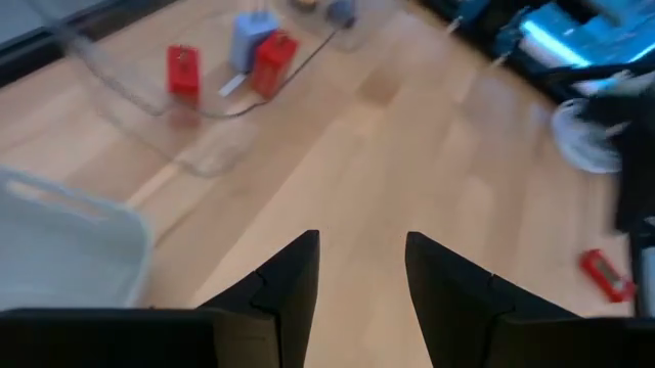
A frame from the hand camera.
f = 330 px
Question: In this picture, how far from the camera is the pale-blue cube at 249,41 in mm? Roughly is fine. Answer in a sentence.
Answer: The pale-blue cube at 249,41 has a depth from the camera of 344 mm.

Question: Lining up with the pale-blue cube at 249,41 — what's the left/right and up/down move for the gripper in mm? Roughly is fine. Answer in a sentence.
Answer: The alignment correction needed for the pale-blue cube at 249,41 in the gripper frame is 96 mm left and 81 mm up.

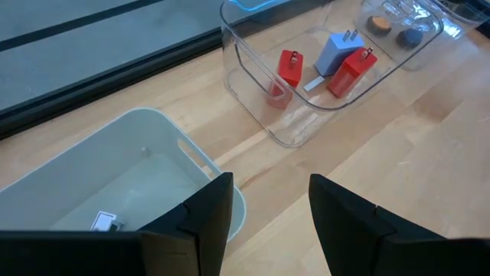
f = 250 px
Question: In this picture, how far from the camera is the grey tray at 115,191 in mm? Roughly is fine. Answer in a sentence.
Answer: The grey tray at 115,191 has a depth from the camera of 257 mm.

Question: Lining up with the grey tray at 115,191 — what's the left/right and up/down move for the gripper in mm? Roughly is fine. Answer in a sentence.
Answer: The alignment correction needed for the grey tray at 115,191 in the gripper frame is 149 mm left and 82 mm down.

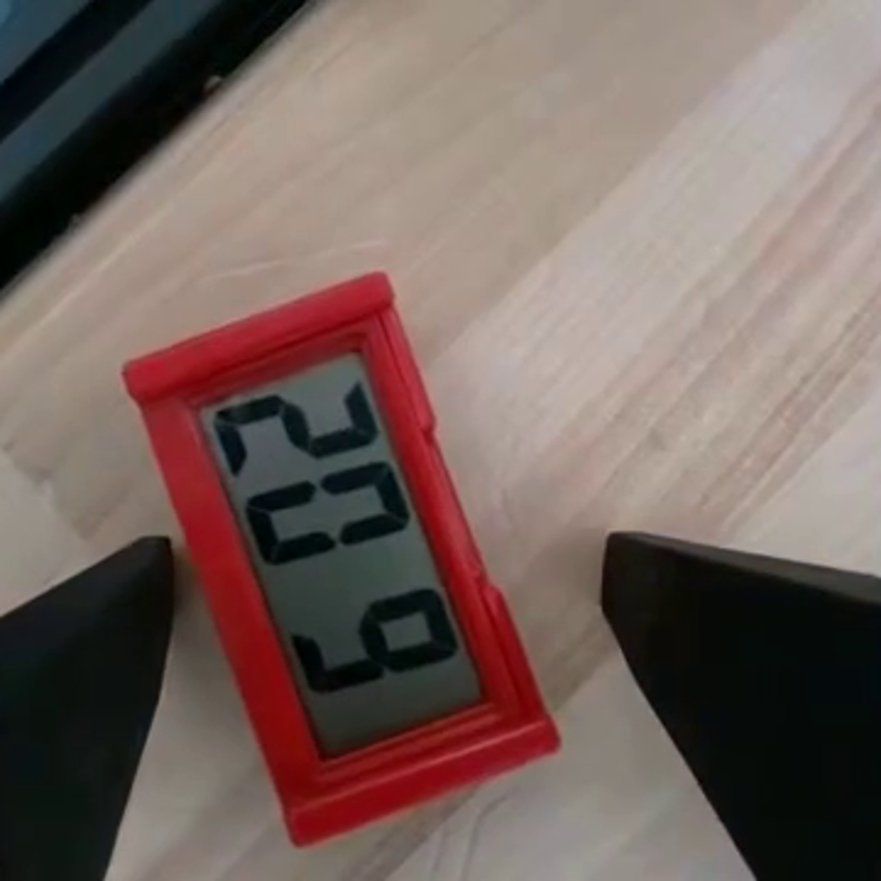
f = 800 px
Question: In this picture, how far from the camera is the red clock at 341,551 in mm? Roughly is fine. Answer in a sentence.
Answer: The red clock at 341,551 has a depth from the camera of 93 mm.

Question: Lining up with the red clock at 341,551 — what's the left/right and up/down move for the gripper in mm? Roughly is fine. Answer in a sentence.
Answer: The alignment correction needed for the red clock at 341,551 in the gripper frame is 9 mm left and 11 mm up.

